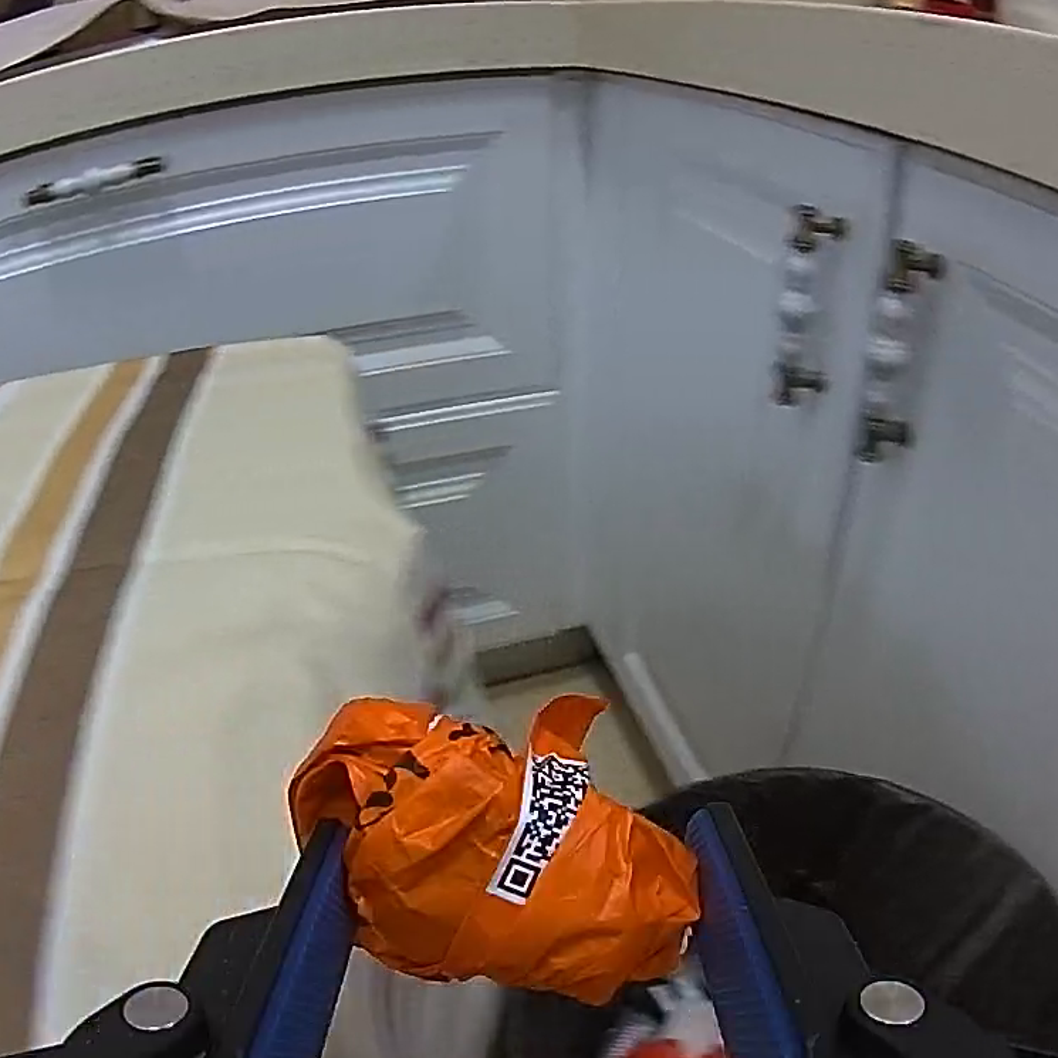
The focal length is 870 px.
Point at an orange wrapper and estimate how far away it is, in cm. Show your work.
Pixel: (496, 864)
Opposite edges: (345, 853), (685, 848)
Size in pixels = √((685 − 345)² + (853 − 848)²) = 340 px
Physical size ≈ 4.3 cm
Depth = focal length × physical size ÷ size in pixels = 870 × 4.3 ÷ 340 = 11.0 cm
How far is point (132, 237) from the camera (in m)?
0.609
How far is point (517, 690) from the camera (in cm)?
106.0
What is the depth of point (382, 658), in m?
0.256
